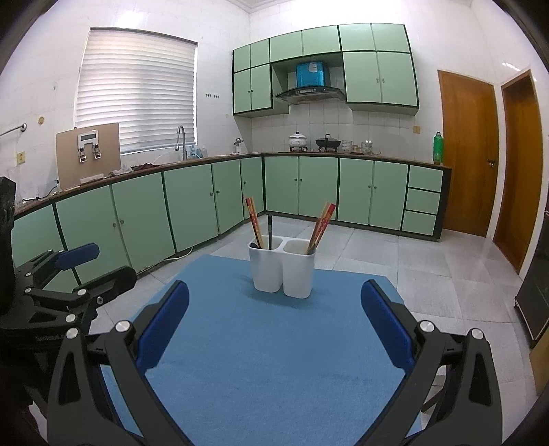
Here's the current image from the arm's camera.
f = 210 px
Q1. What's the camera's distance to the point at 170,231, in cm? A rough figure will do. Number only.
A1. 152

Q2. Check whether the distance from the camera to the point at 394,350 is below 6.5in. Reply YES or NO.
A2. YES

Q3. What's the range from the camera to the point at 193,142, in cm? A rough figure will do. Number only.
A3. 215

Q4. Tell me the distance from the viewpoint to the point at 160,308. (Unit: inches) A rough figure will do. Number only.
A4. 3

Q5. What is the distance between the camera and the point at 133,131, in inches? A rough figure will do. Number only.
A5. 59

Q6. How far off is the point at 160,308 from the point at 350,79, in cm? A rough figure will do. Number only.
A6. 237

